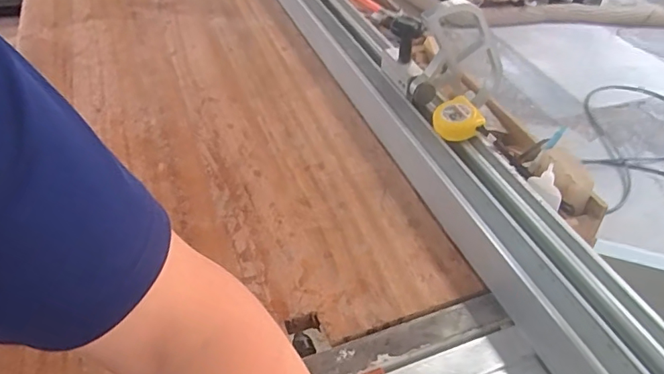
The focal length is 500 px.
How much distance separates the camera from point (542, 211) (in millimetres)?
536

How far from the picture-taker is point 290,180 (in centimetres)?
70.3

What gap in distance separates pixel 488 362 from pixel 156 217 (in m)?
0.350

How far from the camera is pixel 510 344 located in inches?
19.23

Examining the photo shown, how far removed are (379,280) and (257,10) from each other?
814mm

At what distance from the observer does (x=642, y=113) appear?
245.2 centimetres

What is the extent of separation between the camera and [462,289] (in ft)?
1.796

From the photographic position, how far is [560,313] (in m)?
0.444

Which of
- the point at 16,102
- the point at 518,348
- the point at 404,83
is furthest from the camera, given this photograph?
the point at 404,83

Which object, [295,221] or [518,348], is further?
[295,221]

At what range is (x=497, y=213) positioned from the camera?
55.0 cm

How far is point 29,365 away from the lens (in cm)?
51.1

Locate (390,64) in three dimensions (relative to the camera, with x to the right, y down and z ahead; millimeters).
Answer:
(91, -185, 770)

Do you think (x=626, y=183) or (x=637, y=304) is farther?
(x=626, y=183)

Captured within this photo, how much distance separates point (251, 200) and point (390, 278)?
0.723 ft

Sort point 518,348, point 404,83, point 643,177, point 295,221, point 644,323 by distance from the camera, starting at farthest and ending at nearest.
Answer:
1. point 643,177
2. point 404,83
3. point 295,221
4. point 518,348
5. point 644,323

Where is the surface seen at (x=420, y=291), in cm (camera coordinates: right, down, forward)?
(10.0, 11.7, 54.7)

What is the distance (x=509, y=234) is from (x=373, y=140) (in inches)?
12.40

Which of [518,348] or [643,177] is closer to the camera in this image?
[518,348]

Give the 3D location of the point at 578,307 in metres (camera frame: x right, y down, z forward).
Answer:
(0.232, 0.113, 0.440)

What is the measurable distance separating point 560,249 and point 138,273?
0.410 meters

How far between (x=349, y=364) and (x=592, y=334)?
0.754ft

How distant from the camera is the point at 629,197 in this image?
2.020m
